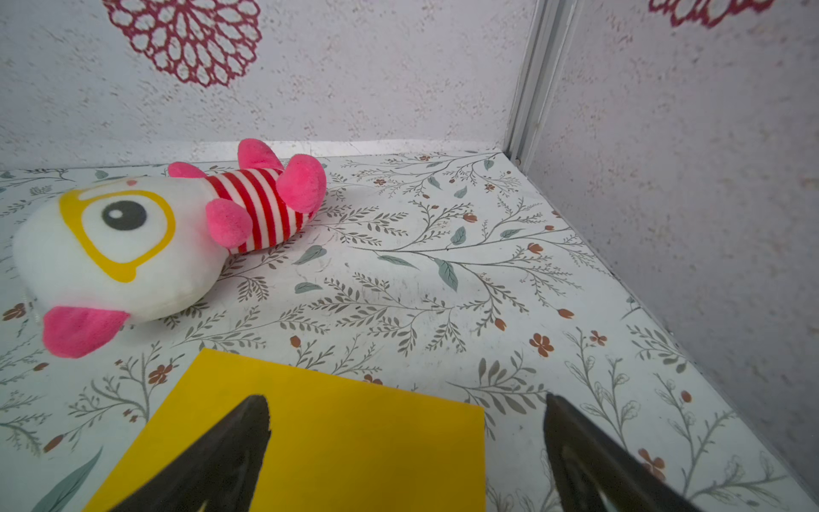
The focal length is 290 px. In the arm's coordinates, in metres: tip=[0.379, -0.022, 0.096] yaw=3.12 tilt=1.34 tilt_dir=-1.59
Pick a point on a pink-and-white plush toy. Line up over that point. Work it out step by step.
Pink-and-white plush toy: at (123, 248)
Spot straight below the gripper: (404, 487)
Offset right in the image ~ -0.167 m
Offset up in the image ~ 0.091 m
Image right, in the arm's axes = (cos(yaw), sin(yaw)) = (cos(3.12), sin(3.12)) = (-1.000, 0.022)
Image up, in the arm's axes = (-sin(yaw), cos(yaw)) = (-0.022, -1.000)
Move = offset right * image right + offset up * image up = -0.167 * (-1.000, 0.022) + 0.091 * (-0.022, -1.000) = (0.165, -0.095) m
Target = tip + move = (0.379, -0.022) + (0.165, -0.095) = (0.544, -0.117) m
Length of the move = sqrt(0.165**2 + (-0.095)**2) = 0.190 m
Already lined up (within 0.02 m)? 0.190 >= 0.02, so no
